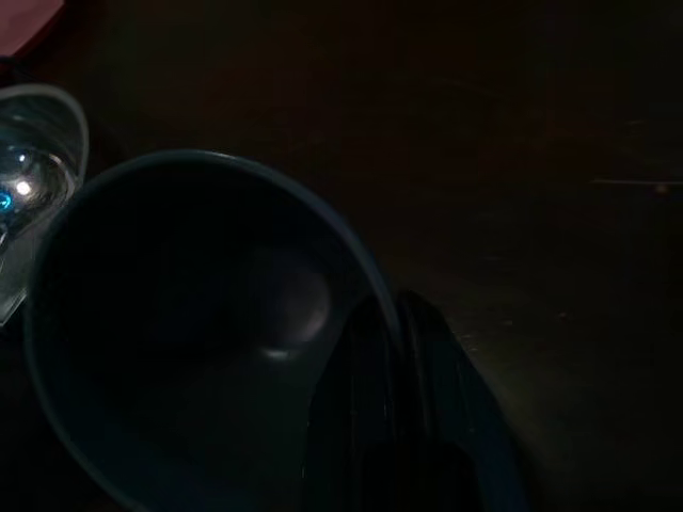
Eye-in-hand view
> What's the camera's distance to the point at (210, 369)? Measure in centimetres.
13.6
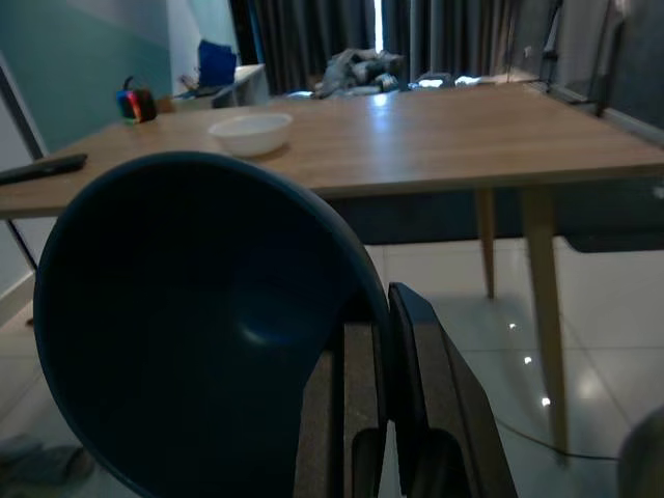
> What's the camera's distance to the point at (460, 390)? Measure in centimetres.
7.2
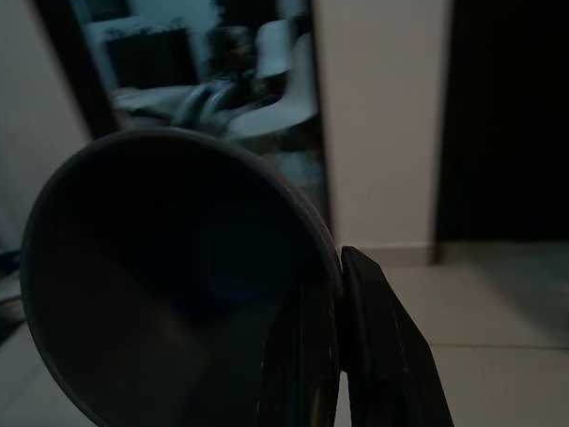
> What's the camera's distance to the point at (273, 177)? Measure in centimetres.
8.7
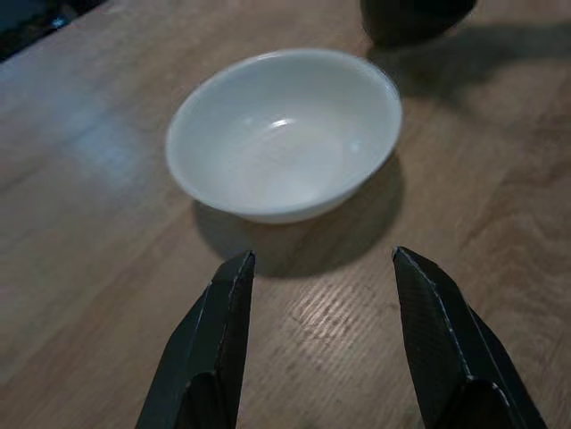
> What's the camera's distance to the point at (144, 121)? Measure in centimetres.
33.2
